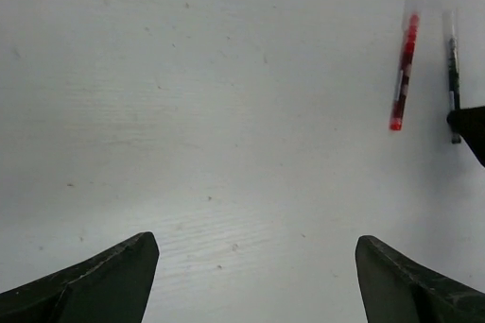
Lining my fingers up with the black pen @ x=450, y=37 takes a sideways move of 19.9 cm right.
The lateral offset of the red pen @ x=410, y=36 from the gripper fingertips is 14.3 cm right.
For the fingertips to be even with the black pen @ x=450, y=37, the arm must advance 30.6 cm.
